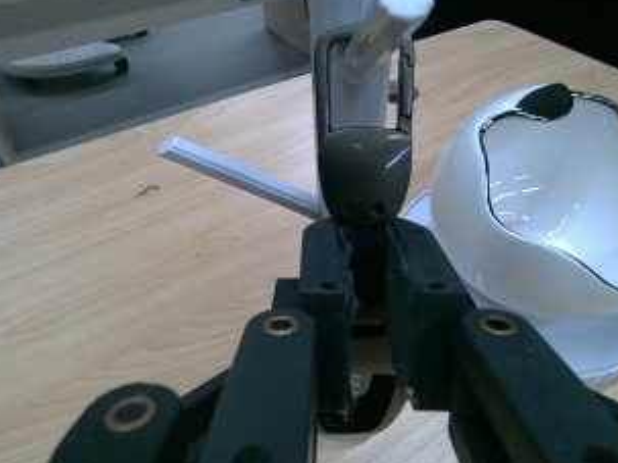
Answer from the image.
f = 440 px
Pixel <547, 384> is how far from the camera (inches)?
Around 2.3 inches
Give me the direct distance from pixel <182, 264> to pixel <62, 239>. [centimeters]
Around 9.7 centimeters
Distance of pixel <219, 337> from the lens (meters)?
Around 0.269 meters
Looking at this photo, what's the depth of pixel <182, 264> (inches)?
Around 12.2 inches
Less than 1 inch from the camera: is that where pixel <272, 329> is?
No
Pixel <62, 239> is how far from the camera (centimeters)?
Around 32.9 centimeters
